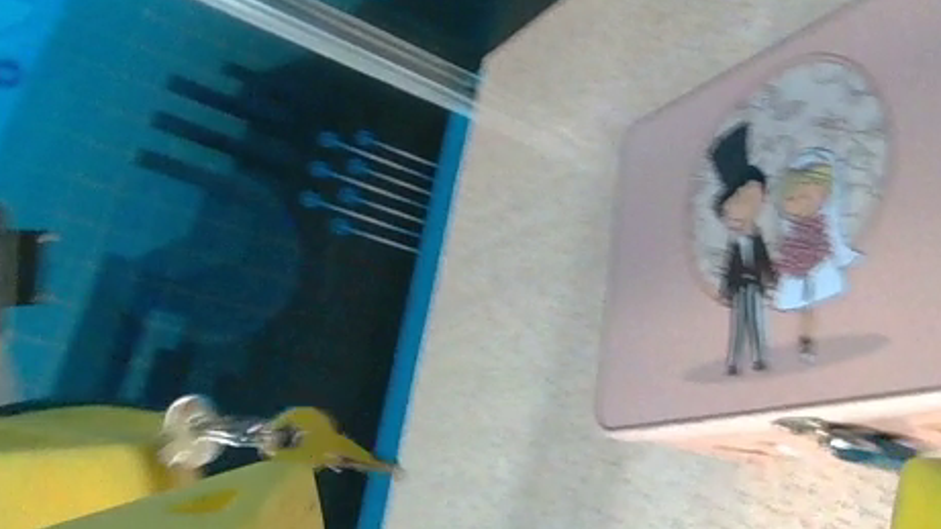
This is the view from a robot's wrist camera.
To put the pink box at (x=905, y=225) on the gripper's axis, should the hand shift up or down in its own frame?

down

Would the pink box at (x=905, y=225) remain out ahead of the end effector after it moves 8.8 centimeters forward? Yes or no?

Yes.

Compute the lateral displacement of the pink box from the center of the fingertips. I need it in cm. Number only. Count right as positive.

11.2

